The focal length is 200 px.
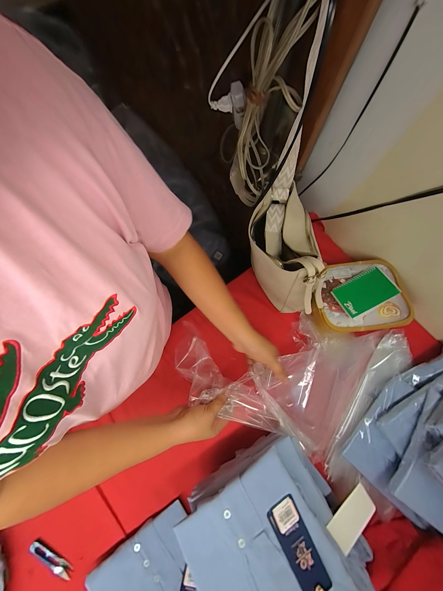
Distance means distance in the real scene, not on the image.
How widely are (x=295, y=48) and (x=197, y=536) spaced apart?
0.722 meters

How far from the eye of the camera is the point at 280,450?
0.362 m

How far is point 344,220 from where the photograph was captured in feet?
1.734

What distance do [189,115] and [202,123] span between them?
0.053m

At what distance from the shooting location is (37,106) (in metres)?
0.139

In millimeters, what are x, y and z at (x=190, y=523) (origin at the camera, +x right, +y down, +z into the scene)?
(-51, 368, 325)

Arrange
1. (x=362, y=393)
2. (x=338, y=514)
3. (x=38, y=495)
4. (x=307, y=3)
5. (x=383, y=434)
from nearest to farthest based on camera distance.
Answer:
(x=307, y=3) → (x=38, y=495) → (x=338, y=514) → (x=383, y=434) → (x=362, y=393)

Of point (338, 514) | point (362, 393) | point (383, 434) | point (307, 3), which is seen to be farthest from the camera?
point (362, 393)

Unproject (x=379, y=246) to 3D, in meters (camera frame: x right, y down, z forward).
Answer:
(0.396, -0.122, 0.504)

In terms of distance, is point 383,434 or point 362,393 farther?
point 362,393

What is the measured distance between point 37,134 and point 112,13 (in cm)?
76.8

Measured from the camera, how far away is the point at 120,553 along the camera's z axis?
0.407 m

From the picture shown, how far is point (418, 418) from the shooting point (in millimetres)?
388

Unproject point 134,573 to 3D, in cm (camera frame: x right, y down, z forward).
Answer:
(-17.1, 54.6, 39.4)

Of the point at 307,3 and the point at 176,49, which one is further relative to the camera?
the point at 176,49

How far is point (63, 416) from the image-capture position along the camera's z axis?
0.217 meters

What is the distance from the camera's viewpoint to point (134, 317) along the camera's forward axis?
250mm

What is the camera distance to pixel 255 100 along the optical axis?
0.302 meters

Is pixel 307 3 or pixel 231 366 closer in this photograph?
pixel 307 3

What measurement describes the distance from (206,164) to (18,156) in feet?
2.369

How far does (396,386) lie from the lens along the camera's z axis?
45.1 centimetres

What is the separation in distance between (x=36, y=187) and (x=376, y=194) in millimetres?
665

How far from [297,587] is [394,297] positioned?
0.535m
